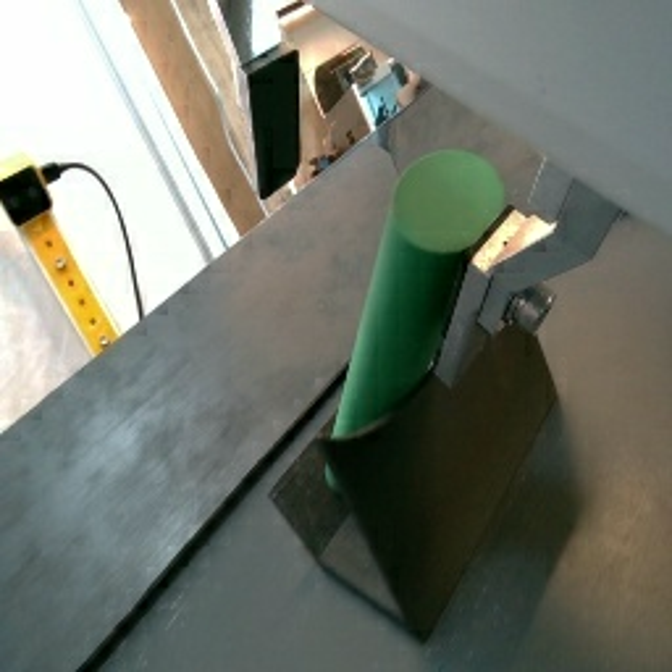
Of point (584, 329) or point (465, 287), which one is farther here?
point (584, 329)

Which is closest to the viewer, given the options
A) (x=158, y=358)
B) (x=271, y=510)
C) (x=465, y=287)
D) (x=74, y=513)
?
(x=465, y=287)

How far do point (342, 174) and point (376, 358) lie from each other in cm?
46.3

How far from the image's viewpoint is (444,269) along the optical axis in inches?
4.59

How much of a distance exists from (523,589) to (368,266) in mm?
362

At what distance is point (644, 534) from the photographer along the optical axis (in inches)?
5.36

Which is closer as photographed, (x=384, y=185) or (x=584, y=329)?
(x=584, y=329)

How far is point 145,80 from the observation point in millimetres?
531

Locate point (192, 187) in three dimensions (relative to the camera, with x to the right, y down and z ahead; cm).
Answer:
(-18.3, -15.4, 55.5)

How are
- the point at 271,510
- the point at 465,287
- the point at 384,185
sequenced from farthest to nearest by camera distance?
the point at 384,185
the point at 271,510
the point at 465,287

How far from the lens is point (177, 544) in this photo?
32.6cm

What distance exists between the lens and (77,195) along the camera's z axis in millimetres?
509

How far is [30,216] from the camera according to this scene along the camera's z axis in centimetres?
44.4

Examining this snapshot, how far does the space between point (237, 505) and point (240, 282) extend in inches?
7.84

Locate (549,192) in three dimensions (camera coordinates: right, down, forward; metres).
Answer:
(0.050, -0.025, 0.092)

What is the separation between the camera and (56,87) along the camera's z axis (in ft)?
1.65

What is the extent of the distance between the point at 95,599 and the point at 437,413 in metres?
0.29

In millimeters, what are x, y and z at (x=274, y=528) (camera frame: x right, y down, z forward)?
(-38, 99, 286)

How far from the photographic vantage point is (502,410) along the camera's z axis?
0.19 m

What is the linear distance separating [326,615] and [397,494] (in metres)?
0.08

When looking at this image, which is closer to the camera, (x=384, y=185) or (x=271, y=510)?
(x=271, y=510)

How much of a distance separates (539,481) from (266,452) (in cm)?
24.0

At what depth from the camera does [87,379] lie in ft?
1.34
